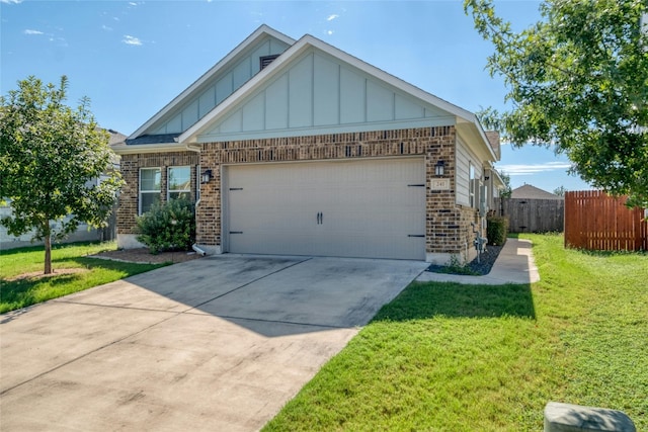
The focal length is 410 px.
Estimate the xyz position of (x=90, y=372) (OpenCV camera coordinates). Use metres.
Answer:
(-2.21, 1.49, 3.92)

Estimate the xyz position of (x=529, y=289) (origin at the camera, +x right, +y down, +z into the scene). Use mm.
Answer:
(3304, 1191, 6664)

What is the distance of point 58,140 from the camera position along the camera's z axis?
26.8 feet

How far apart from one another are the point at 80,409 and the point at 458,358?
3231mm

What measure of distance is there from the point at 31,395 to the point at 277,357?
2.11 m

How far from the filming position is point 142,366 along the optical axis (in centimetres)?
401

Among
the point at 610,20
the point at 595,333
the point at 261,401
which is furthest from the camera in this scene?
the point at 595,333

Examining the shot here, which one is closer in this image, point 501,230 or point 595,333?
point 595,333

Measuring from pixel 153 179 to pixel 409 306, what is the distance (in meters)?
10.2

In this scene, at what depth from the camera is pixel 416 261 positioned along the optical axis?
9109 mm

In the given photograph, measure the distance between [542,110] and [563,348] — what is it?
2.54m

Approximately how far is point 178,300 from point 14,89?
5698 mm

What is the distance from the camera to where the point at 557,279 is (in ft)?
24.9

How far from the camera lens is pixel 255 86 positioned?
10156mm

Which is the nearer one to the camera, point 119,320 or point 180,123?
point 119,320

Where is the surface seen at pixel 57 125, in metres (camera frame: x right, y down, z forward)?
(-5.36, -1.81, 8.31)

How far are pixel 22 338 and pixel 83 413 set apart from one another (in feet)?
8.36

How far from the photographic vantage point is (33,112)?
8.30 meters

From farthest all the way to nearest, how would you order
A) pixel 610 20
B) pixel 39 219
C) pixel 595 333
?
pixel 39 219, pixel 595 333, pixel 610 20

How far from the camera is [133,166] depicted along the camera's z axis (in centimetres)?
1310

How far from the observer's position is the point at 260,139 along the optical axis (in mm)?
10328

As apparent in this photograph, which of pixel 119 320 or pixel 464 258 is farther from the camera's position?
pixel 464 258

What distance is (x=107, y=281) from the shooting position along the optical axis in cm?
792
